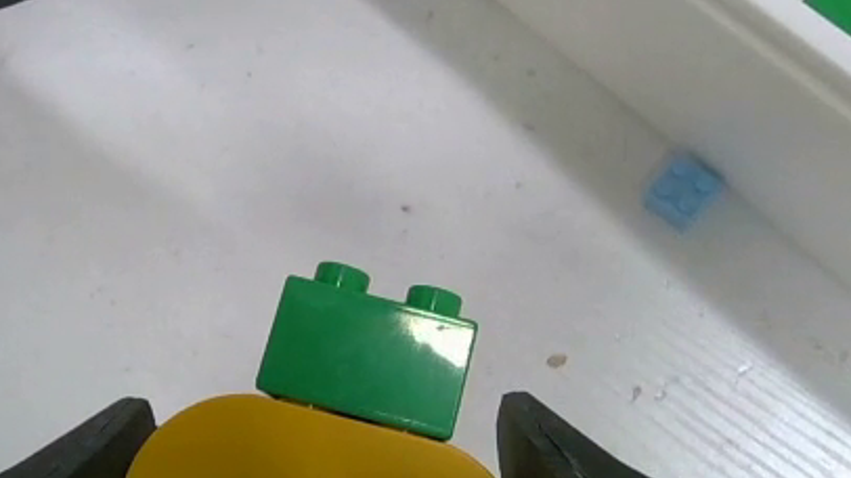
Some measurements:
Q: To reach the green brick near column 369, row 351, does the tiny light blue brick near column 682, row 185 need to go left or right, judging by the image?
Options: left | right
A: left
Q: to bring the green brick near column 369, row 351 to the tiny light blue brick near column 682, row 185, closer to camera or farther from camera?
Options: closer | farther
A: farther
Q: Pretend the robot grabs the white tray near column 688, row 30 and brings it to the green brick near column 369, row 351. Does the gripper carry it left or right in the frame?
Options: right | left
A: left
